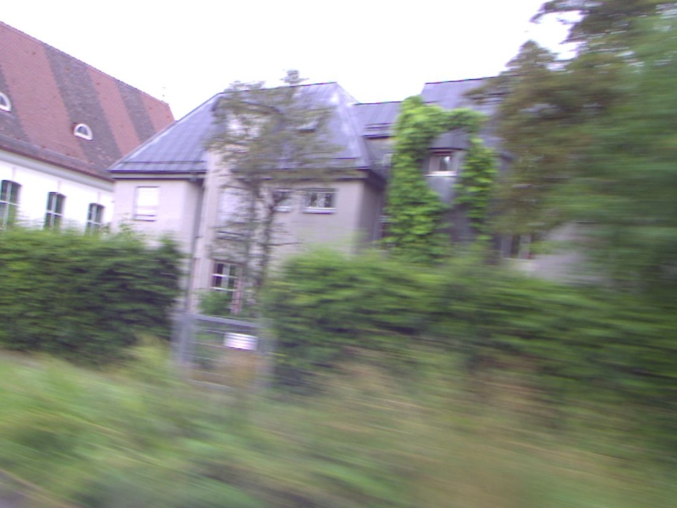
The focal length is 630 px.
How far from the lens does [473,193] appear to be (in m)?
18.1

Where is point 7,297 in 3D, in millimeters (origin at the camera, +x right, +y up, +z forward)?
(-5870, -727, 10494)

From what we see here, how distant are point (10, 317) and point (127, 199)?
14.4 metres

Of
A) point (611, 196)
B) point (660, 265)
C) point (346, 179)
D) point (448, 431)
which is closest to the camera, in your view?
point (448, 431)

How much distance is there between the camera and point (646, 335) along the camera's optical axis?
6473 mm

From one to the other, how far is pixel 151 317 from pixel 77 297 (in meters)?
1.43

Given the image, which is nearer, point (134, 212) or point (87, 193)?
point (134, 212)

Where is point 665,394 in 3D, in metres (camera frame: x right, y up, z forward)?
(3.05, -1.29, 6.38)

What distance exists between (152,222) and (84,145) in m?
12.3

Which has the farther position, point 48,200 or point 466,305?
point 48,200

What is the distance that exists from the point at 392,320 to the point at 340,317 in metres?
0.61

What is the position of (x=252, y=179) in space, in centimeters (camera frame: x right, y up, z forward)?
(-257, 213, 1873)

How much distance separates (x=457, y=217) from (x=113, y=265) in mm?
10664

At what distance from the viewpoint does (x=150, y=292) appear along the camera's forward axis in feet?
31.2

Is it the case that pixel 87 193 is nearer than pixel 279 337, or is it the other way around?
pixel 279 337

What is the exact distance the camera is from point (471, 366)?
281 inches

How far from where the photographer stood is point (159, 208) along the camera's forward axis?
2343 centimetres

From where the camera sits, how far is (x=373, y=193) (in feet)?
68.1

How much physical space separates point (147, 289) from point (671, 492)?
7021 millimetres

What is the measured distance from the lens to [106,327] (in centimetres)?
992

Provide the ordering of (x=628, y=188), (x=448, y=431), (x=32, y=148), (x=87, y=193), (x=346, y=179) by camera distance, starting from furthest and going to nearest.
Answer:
(x=87, y=193) > (x=32, y=148) > (x=346, y=179) > (x=628, y=188) > (x=448, y=431)

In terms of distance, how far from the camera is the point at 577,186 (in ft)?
27.9

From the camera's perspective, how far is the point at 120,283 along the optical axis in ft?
32.1
